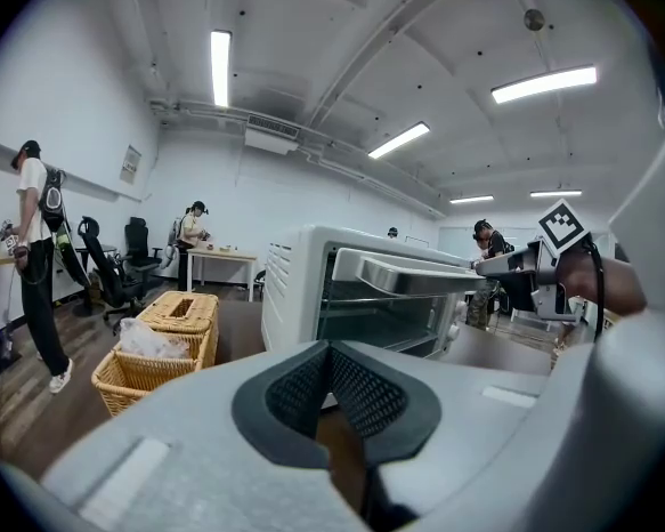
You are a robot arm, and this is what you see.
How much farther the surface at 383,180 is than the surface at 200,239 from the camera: 175 centimetres.
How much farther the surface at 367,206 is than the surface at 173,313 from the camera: 414 centimetres.
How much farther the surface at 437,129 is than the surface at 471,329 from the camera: 194 centimetres.
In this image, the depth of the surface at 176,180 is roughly 242 centimetres.
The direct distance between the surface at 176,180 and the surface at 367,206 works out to 445 centimetres.
